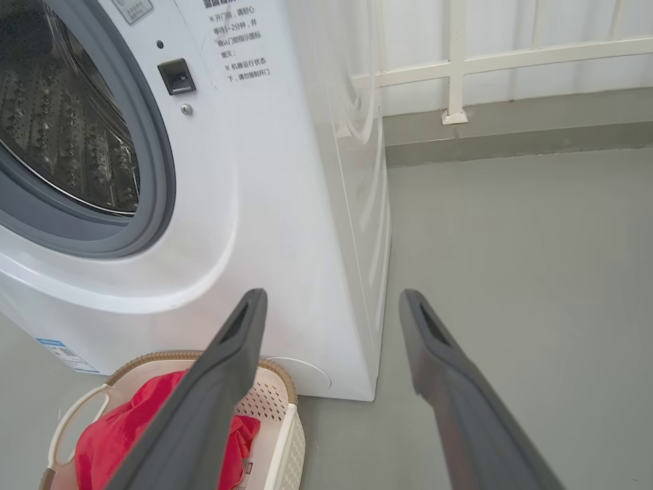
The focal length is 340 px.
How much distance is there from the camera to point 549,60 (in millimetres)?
1017

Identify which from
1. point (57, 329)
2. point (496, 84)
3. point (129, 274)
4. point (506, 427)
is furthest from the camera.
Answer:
point (496, 84)

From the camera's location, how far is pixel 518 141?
1015mm

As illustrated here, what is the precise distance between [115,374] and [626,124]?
1.335m

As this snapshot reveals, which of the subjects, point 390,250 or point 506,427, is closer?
point 506,427

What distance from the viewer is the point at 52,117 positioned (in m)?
0.615

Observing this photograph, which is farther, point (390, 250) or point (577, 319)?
point (390, 250)

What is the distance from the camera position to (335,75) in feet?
0.972

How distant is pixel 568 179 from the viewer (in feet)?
2.925

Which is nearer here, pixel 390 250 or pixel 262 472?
pixel 262 472

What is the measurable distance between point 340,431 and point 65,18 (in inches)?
21.85

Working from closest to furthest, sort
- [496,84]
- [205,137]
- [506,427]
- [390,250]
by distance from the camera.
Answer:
1. [506,427]
2. [205,137]
3. [390,250]
4. [496,84]

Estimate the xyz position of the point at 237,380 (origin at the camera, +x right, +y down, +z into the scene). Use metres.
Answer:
(-0.022, 0.033, 0.078)

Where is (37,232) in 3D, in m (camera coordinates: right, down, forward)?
(-0.367, -0.017, 0.410)

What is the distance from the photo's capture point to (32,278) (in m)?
0.460

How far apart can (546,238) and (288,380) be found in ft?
2.131

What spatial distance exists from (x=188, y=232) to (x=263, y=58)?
20.4 centimetres

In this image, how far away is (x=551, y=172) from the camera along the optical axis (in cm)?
93.5

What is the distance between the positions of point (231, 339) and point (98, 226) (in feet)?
1.478

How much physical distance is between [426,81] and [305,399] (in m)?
1.103

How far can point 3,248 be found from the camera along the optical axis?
0.445 m

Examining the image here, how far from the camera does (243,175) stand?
277 millimetres

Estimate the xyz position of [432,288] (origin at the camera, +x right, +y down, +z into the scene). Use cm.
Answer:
(21.6, 9.0, 68.5)
